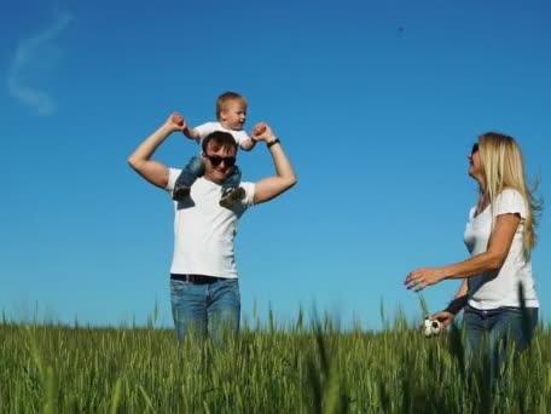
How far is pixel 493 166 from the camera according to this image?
457cm

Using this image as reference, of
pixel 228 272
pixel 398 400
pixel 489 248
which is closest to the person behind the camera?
pixel 398 400

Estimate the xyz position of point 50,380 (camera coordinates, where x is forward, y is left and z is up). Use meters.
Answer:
(1.33, 0.39, -0.30)

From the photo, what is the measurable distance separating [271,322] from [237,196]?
155cm

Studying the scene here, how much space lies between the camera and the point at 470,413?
235 centimetres

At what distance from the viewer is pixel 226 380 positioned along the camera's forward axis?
3.32 meters

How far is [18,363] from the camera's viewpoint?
207 inches

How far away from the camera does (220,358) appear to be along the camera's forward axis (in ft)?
12.2

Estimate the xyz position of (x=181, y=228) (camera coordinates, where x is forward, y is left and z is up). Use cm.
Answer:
(537, 65, -15)

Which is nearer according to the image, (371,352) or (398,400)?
(398,400)

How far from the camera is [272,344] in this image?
436 cm

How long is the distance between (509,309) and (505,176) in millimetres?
776

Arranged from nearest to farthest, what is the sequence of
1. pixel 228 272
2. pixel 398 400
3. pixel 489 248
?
pixel 398 400, pixel 489 248, pixel 228 272

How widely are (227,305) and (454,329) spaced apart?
372cm

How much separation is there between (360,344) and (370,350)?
7cm

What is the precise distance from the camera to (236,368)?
375 centimetres

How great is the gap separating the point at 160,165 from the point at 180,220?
463mm

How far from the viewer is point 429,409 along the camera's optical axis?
193 centimetres

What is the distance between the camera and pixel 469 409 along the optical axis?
8.29 ft

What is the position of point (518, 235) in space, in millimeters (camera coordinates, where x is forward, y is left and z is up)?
(4544, -1426, -166)

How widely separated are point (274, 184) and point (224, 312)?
3.74 ft

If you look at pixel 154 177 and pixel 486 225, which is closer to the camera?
pixel 486 225
